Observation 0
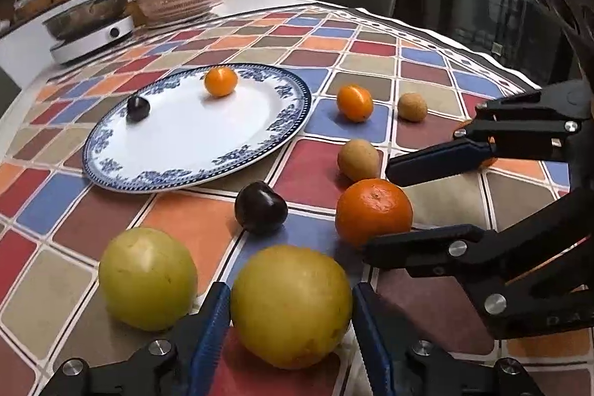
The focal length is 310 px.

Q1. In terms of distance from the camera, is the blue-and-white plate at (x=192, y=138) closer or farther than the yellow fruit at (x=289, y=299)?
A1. farther

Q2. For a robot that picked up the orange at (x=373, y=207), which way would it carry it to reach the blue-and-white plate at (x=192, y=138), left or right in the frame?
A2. left

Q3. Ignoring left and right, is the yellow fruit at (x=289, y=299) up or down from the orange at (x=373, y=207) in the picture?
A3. down

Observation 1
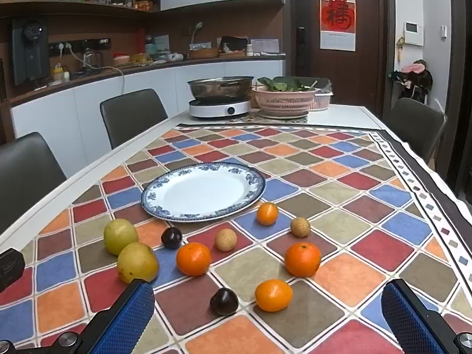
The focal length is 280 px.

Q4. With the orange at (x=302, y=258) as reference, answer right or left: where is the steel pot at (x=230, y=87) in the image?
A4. left

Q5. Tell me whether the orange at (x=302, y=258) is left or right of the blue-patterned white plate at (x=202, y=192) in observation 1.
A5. right

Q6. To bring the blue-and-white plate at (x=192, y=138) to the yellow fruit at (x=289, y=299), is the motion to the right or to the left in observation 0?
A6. right

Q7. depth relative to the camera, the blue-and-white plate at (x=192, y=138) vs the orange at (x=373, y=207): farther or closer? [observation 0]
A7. farther

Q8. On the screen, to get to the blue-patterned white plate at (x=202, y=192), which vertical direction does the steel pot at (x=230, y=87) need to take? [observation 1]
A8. down

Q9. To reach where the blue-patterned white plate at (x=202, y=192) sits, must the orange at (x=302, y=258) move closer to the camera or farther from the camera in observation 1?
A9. farther

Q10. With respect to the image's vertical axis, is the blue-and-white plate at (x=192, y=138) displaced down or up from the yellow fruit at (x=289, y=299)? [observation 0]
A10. up

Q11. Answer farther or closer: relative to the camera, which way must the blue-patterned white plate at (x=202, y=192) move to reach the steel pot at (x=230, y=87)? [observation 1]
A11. farther

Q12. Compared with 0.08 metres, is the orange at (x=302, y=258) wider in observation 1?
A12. no

